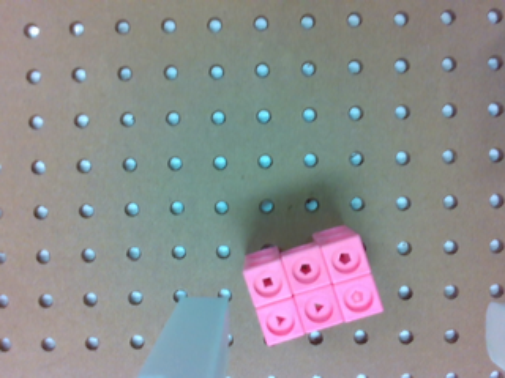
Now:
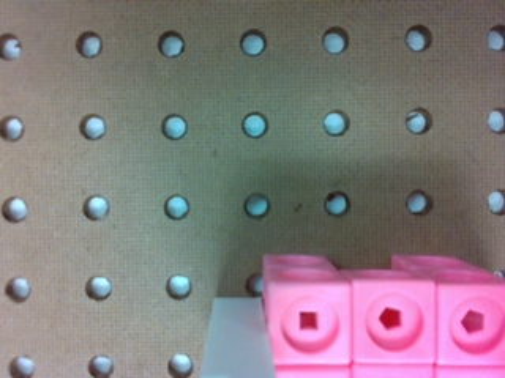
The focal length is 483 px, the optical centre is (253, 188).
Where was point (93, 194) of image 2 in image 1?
[175, 200]
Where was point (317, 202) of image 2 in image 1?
[301, 204]
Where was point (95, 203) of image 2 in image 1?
[176, 205]
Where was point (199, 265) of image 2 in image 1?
[234, 240]
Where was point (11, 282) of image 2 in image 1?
[129, 249]
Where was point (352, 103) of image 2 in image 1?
[319, 149]
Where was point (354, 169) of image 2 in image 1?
[321, 185]
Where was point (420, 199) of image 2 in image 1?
[358, 202]
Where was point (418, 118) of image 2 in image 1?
[357, 156]
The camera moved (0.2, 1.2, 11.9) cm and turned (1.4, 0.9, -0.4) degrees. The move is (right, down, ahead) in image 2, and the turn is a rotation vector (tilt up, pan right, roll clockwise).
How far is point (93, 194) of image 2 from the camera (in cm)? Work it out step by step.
In image 1: (175, 200)
Lens distortion: small
Without the rotation = (175, 200) rotated by (-1.4, -0.9, 0.4) degrees = (167, 211)
Parallax in x = 167 - 93 = 74 px
Pixels from centre = 167 - 253 = -86 px
Depth = (focal length · move right - pixels from centre · move ahead) / parallax = (483 · 0.2 - (-86) · 11.9) / 74 = (96.6 - (-1023.4)) / 74 = 1120 / 74 = 15.1 cm
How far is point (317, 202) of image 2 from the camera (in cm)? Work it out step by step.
In image 1: (301, 204)
Lens distortion: small
Without the rotation = (301, 204) rotated by (-1.4, -0.9, 0.4) degrees = (293, 216)
Parallax in x = 293 - 317 = -24 px
Pixels from centre = 293 - 253 = 40 px
Depth = (focal length · move right - pixels from centre · move ahead) / parallax = (483 · 0.2 - 40 · 11.9) / (-24) = (96.6 - 476) / (-24) = -379.4 / (-24) = 15.8 cm
